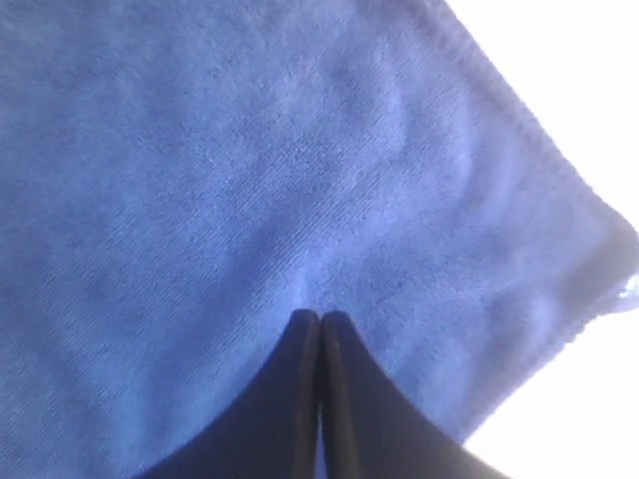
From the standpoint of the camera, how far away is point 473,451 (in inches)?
6.82

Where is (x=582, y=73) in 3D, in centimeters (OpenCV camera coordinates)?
(8.8, -4.8, 16.5)

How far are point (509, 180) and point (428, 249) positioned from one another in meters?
0.04

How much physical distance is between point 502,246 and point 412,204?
0.115 ft

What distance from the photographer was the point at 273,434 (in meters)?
0.07

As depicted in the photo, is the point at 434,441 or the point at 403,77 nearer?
the point at 434,441

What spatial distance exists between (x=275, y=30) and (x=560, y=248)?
4.58 inches

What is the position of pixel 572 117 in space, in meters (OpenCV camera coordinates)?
(0.085, -0.034, 0.166)

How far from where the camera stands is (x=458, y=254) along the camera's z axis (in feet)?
0.52

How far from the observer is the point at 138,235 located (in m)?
0.14

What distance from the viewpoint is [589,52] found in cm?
16.4

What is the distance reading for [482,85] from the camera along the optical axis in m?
0.16

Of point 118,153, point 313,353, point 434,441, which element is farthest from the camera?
point 118,153

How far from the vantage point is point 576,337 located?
6.79 inches

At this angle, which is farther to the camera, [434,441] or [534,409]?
[534,409]

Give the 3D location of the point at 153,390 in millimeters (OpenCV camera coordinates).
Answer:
(-49, 52, 149)

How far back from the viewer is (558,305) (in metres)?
0.17

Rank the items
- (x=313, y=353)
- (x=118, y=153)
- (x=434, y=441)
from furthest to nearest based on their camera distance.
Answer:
1. (x=118, y=153)
2. (x=313, y=353)
3. (x=434, y=441)

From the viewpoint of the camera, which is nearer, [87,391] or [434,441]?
[434,441]

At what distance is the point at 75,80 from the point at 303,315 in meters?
0.09

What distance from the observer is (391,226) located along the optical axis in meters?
0.15

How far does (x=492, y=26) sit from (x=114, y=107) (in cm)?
11.9

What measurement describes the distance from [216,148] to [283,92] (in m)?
0.03
